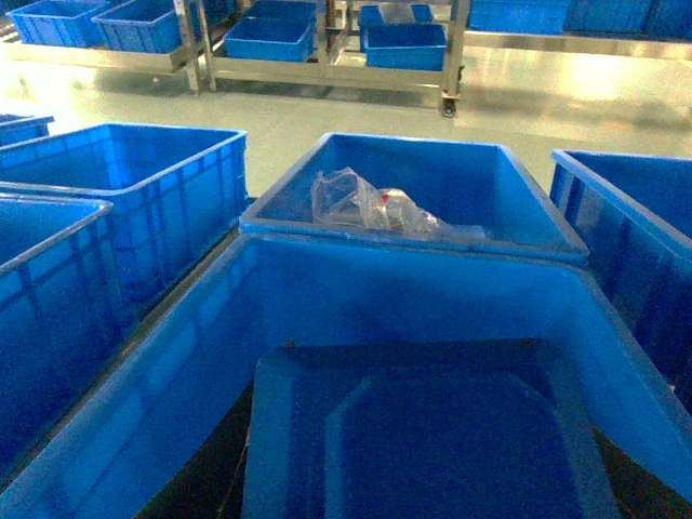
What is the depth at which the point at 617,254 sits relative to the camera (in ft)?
1.801

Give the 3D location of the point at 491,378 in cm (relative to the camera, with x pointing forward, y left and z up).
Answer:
(6.5, -2.0, -1.6)

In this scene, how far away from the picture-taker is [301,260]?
1.414ft

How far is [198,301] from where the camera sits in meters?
0.321

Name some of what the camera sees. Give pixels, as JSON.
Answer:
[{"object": "blue bin", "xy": [324, 293]}]

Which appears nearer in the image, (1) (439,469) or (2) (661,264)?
(1) (439,469)

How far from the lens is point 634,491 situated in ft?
0.202

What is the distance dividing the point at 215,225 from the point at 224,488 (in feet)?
2.511

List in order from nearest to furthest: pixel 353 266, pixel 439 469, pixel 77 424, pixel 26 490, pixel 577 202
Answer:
1. pixel 439 469
2. pixel 26 490
3. pixel 77 424
4. pixel 353 266
5. pixel 577 202

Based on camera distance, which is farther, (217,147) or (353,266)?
(217,147)

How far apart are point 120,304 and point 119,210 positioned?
112mm

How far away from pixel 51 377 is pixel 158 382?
0.224 m

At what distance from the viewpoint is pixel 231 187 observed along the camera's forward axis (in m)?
0.838

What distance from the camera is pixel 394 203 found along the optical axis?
739mm

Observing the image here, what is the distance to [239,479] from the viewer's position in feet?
0.205

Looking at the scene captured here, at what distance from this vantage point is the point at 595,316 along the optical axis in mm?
334

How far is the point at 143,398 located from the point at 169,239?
419 mm

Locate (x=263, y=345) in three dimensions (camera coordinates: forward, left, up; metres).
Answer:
(0.467, 0.098, -0.080)
